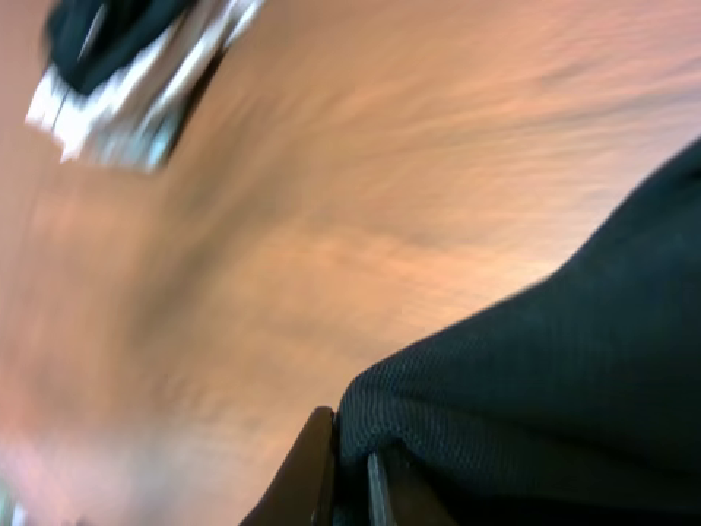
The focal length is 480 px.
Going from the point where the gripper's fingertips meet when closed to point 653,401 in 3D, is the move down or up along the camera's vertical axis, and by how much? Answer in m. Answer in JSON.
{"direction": "down", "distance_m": 0.027}

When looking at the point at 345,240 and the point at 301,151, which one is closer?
the point at 345,240

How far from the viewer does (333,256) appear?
1.221 ft

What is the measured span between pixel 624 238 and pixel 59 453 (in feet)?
2.16

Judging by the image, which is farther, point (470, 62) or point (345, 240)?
point (345, 240)

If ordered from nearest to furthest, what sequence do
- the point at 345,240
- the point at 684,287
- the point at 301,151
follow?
the point at 684,287 < the point at 345,240 < the point at 301,151

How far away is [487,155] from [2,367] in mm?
819

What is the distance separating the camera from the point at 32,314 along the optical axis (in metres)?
0.72

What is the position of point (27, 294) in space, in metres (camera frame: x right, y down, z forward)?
(-0.513, 0.050, 0.746)

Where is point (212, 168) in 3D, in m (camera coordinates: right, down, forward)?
(-0.144, -0.099, 0.496)

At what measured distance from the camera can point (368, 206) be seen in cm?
36.1

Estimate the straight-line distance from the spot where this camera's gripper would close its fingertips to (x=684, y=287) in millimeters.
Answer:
199

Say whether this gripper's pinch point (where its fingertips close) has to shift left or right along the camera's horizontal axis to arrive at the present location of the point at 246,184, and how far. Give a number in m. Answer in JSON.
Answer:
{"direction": "left", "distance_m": 0.100}

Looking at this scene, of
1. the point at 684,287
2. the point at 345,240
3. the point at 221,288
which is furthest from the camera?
the point at 221,288

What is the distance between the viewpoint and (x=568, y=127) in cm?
28.0

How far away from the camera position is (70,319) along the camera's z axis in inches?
24.99

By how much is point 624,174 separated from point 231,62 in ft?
1.36

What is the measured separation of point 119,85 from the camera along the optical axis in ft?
1.54

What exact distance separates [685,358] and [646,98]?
14.2 centimetres

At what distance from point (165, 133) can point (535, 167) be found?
16.31 inches

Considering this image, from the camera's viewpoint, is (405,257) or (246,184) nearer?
(405,257)

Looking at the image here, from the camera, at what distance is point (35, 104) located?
1.892 ft

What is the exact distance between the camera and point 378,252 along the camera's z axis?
34.7cm

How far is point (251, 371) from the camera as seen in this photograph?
40.5cm

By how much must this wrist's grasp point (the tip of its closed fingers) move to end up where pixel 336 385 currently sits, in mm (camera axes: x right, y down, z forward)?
(-10, 55, 253)

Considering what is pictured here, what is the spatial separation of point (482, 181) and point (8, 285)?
850mm

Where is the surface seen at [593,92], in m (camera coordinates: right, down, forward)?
(0.142, -0.100, 0.275)
